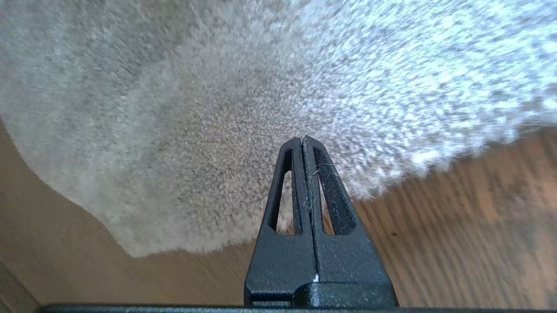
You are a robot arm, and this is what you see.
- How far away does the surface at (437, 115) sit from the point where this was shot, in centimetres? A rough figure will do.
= 13
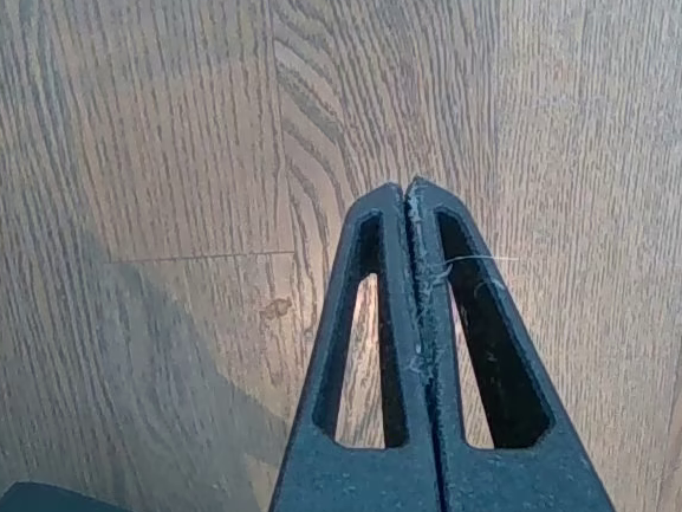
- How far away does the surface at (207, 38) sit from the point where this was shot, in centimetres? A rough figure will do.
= 42
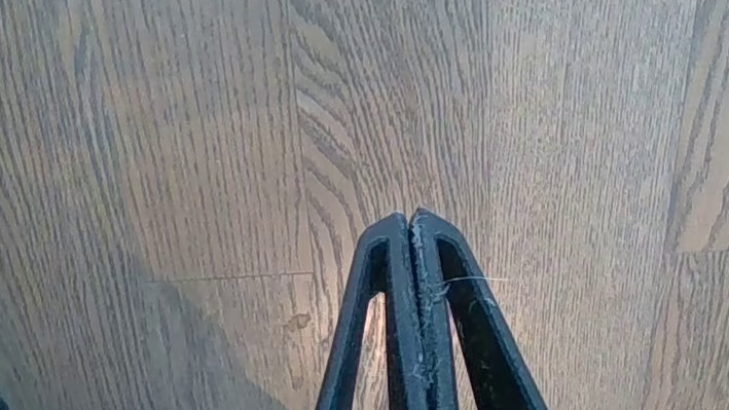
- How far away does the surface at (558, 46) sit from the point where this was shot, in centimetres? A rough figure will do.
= 42
